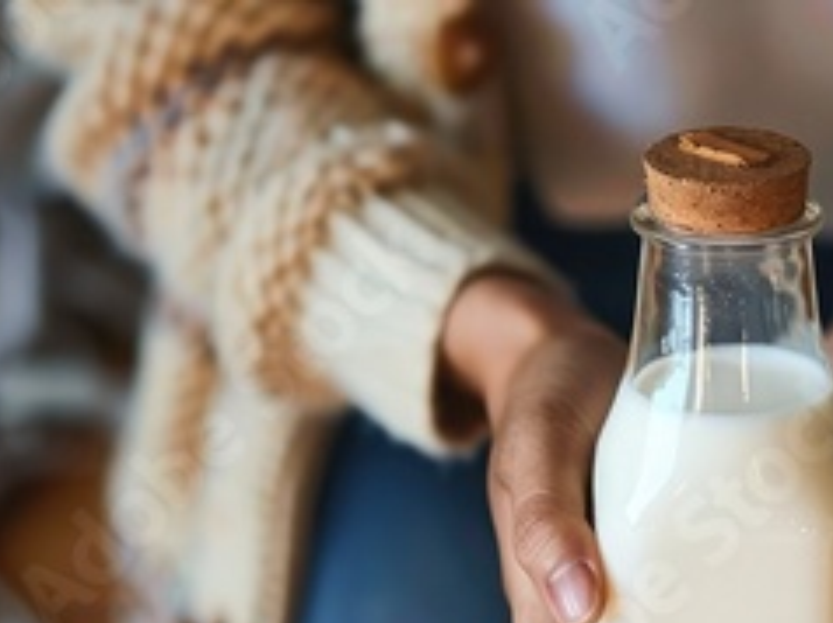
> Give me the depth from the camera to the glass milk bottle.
approx. 932 mm
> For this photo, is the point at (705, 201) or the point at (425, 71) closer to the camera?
the point at (705, 201)
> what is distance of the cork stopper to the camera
approx. 905 mm
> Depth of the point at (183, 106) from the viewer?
approx. 1187 mm
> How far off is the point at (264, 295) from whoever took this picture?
approx. 1150 mm
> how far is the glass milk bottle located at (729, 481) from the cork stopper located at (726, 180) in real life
approx. 86 mm
